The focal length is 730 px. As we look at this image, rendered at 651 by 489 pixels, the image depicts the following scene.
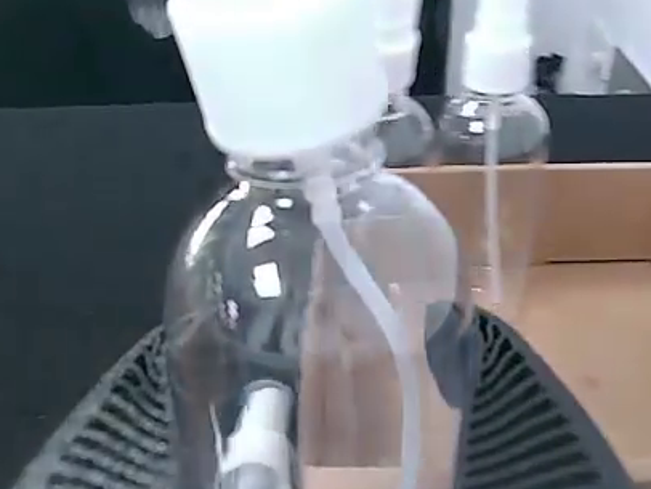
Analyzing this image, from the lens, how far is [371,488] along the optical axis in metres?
0.106

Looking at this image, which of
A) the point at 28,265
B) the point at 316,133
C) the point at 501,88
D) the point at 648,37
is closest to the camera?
the point at 316,133

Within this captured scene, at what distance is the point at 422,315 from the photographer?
10.1cm

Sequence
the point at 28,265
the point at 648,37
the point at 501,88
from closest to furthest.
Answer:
the point at 501,88 < the point at 28,265 < the point at 648,37

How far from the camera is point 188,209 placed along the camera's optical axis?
1.158 ft

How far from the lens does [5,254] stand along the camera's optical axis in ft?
1.116

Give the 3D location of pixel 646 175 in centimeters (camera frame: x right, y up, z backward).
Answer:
(13.5, 2.9, -29.8)

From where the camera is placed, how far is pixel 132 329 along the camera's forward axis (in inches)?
11.75

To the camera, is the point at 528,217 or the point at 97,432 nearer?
the point at 97,432

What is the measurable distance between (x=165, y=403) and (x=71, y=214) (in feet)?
0.889

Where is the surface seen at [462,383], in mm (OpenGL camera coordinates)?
(20, -20, -106)

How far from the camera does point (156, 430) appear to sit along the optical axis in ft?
0.338

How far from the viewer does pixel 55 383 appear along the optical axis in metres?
0.282

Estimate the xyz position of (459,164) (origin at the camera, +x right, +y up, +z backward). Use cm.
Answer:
(5.0, 3.0, -26.8)

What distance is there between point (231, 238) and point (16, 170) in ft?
1.074

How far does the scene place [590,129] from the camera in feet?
1.290

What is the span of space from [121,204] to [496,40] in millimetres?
204

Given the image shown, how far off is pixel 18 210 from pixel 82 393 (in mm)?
126

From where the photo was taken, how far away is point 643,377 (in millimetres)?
268

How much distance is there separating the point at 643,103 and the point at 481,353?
35.8 cm

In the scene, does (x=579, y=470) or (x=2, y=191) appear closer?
(x=579, y=470)

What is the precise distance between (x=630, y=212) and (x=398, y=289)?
241mm

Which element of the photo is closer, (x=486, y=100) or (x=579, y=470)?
(x=579, y=470)
